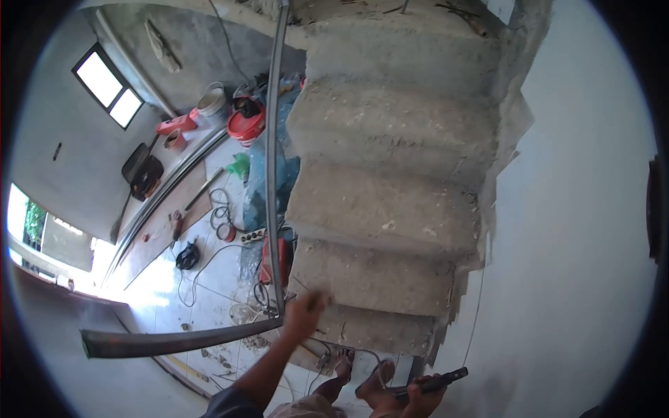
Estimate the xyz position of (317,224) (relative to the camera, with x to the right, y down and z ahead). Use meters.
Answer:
(-0.071, 0.051, 0.763)

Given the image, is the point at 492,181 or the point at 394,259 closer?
the point at 492,181

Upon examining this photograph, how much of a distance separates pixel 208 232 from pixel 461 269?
169.7 centimetres

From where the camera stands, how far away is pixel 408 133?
1.974ft

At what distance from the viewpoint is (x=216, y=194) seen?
1590 mm

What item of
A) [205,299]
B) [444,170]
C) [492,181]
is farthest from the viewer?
[205,299]

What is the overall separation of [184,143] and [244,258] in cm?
171.6

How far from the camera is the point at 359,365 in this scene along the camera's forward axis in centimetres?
102.6

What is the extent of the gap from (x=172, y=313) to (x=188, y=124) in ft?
6.701

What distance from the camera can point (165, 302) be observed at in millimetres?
1318

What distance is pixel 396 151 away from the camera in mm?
672

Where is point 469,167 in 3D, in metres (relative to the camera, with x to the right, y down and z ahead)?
(0.467, -0.150, 0.639)

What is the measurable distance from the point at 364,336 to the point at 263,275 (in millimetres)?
636

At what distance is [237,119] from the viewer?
1.366 m

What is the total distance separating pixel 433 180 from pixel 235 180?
1.461 meters

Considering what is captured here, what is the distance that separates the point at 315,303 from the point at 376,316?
2.302 feet

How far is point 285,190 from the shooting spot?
122.6cm

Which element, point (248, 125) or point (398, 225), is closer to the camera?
point (398, 225)

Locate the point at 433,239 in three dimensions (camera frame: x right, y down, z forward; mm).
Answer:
(335, 101, 691)

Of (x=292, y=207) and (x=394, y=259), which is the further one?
(x=394, y=259)

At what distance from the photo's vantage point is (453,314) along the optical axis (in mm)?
692

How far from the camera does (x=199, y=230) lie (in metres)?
1.482

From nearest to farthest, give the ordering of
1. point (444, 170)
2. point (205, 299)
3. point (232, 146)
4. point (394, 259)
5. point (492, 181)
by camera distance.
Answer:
point (492, 181) < point (444, 170) < point (394, 259) < point (205, 299) < point (232, 146)
